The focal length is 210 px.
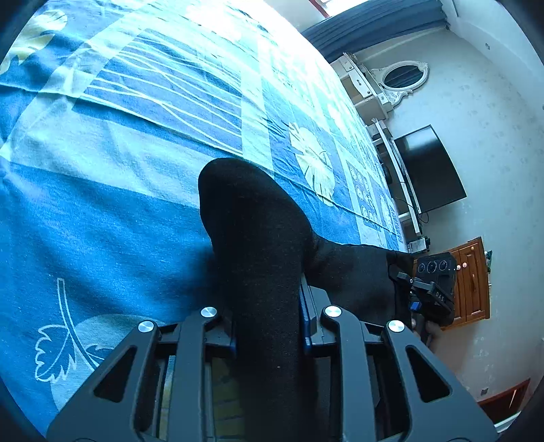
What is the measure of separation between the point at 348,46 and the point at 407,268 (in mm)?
3334

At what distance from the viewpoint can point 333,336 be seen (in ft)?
0.234

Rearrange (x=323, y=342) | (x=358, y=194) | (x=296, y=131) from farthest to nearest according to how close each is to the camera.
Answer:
(x=358, y=194) → (x=296, y=131) → (x=323, y=342)

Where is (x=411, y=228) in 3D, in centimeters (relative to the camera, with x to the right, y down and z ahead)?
(125.2, 8.3, 158.1)

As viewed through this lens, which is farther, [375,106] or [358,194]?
[375,106]

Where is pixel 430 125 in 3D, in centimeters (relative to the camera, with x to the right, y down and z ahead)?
(166.5, -99.1, 156.8)

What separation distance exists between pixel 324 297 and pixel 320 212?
176 mm

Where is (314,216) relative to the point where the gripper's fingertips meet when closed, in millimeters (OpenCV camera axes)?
(50, -38, 113)

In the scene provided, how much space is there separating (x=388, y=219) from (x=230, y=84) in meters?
0.661

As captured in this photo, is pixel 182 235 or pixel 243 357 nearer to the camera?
pixel 243 357

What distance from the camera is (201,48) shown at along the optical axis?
18.6 centimetres

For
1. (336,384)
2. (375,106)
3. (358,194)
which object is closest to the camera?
(336,384)

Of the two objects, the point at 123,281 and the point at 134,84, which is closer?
the point at 123,281

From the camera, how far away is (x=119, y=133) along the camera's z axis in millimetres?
98

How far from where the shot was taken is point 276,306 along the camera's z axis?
3.28 inches

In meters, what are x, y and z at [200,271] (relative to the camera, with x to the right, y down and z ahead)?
(-0.042, 0.031, 0.117)

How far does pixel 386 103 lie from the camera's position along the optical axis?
2019mm

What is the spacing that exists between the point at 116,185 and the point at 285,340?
0.116m

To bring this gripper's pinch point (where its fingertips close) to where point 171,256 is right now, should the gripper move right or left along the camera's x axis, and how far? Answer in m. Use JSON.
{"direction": "left", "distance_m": 0.056}

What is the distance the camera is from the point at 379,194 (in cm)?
66.2

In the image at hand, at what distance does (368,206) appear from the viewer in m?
0.468

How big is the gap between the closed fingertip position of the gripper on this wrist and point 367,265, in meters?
0.140

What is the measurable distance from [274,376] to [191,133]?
0.163 meters

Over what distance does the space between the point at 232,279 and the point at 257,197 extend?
0.133 ft

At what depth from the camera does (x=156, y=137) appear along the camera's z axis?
0.119 metres

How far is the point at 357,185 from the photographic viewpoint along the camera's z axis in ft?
1.489

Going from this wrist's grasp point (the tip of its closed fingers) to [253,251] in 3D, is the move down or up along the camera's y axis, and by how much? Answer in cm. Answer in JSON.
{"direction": "up", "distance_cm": 2.0}
